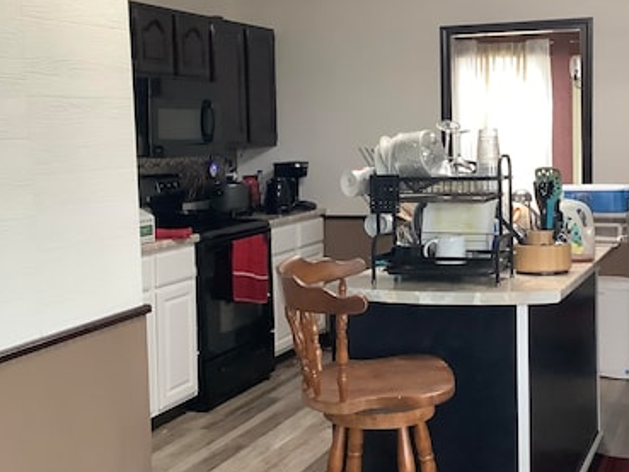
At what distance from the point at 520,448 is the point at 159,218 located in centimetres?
269

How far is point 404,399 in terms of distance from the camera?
100.0 inches

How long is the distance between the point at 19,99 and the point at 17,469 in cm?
100

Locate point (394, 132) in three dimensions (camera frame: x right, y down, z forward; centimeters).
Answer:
(53, -68, 620)

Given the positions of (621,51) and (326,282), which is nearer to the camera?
(326,282)

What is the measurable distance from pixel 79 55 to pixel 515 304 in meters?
1.48

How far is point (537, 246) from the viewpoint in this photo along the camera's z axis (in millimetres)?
3145

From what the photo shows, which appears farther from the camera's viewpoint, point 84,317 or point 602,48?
point 602,48

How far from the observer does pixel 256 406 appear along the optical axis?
5.03 meters

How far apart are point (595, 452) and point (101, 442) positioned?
2.15m

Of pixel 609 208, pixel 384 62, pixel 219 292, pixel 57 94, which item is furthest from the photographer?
pixel 384 62

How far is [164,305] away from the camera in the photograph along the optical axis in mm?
4593

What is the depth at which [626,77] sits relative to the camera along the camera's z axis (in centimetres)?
547

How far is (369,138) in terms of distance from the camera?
6.24m

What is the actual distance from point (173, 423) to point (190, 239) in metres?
0.91

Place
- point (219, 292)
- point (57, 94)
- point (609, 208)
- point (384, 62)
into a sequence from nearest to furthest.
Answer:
point (57, 94)
point (609, 208)
point (219, 292)
point (384, 62)

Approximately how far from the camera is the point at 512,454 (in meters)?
2.88

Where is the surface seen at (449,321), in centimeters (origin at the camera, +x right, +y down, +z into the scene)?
(42, 26, 293)

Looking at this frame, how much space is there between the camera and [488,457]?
9.56ft

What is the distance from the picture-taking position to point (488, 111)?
7.04 metres

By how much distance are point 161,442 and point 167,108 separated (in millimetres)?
1748

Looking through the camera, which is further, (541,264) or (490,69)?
(490,69)

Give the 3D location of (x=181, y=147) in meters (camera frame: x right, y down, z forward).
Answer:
(-0.73, -0.49, 5.30)
